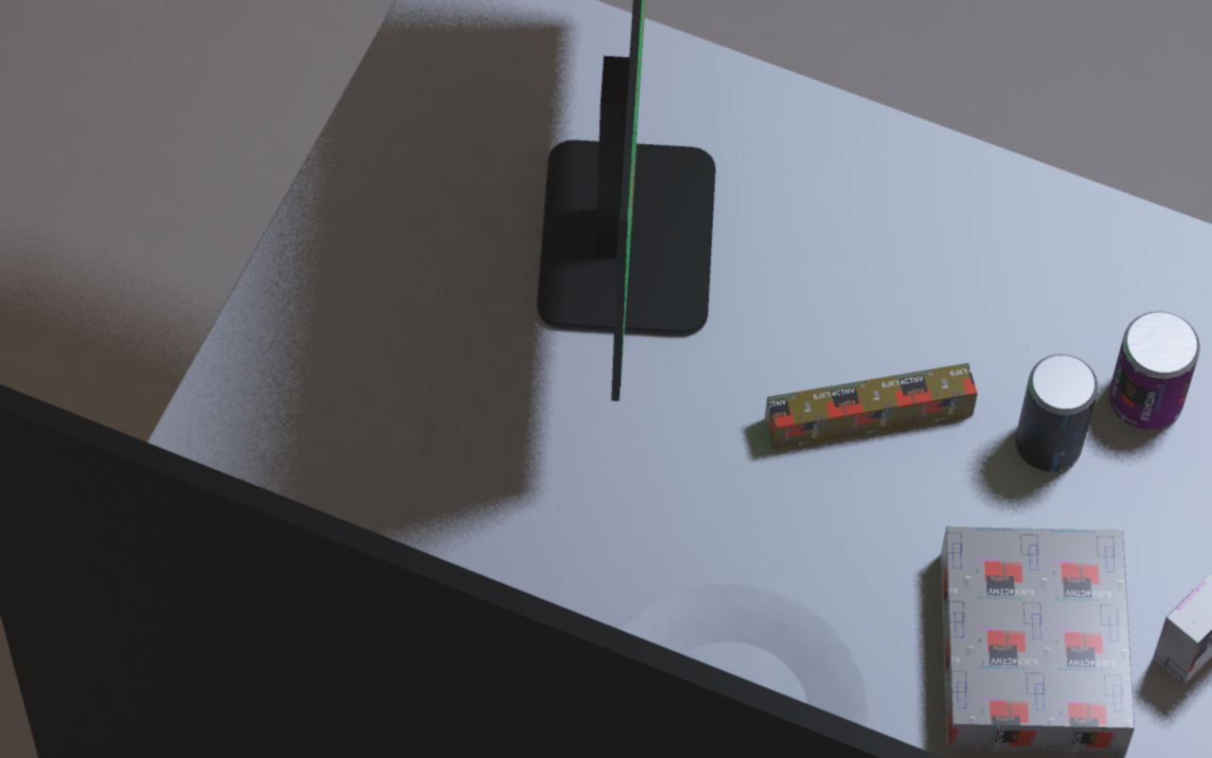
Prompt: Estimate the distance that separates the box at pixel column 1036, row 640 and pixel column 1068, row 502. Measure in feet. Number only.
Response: 0.6

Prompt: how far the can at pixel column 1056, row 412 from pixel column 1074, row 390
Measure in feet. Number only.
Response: 0.1

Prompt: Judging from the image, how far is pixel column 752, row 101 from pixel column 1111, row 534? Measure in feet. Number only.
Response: 2.0

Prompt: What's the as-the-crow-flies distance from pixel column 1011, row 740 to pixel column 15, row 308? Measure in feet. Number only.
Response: 5.5

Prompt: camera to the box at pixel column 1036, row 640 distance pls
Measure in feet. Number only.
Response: 11.7

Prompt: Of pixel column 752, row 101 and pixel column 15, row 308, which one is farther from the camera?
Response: pixel column 15, row 308

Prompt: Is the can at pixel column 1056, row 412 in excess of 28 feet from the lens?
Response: no

